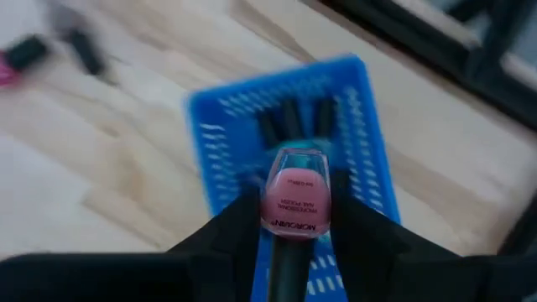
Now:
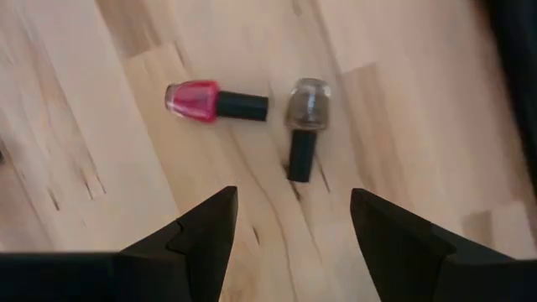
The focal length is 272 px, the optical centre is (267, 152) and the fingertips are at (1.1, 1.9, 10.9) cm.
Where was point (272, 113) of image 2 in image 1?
[51, 43]
